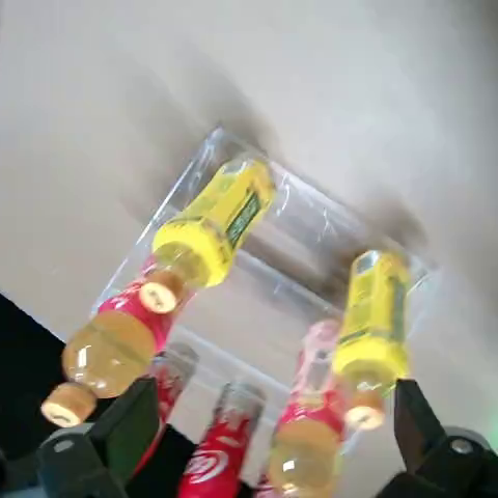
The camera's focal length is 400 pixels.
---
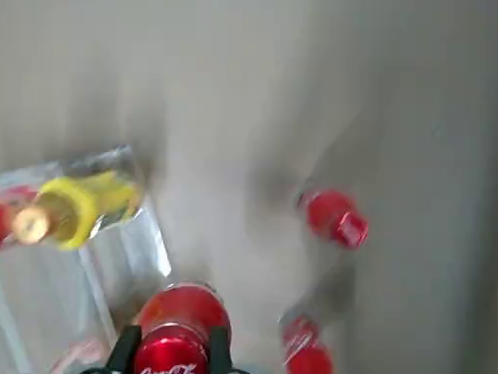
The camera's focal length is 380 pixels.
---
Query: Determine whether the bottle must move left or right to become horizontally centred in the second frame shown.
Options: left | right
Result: right
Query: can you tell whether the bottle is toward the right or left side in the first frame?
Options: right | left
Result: right
